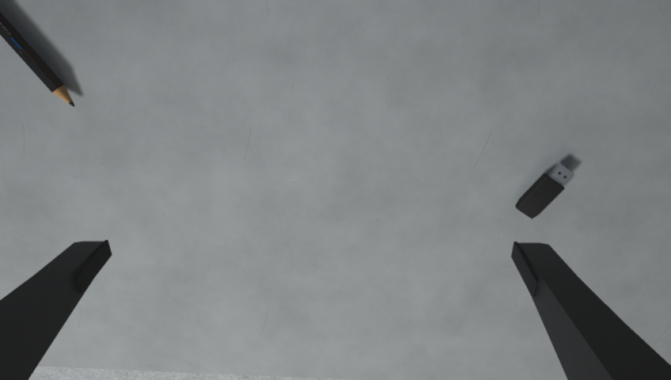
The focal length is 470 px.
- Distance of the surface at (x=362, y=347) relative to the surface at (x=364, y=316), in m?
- about 0.036 m
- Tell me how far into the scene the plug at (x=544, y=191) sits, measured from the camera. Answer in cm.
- about 33.9 cm
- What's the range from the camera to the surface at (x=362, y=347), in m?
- about 0.426 m
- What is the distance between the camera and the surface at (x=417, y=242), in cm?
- about 37.3 cm
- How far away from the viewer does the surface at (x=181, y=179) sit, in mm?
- about 360 mm
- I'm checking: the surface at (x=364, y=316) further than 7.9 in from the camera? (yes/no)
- yes
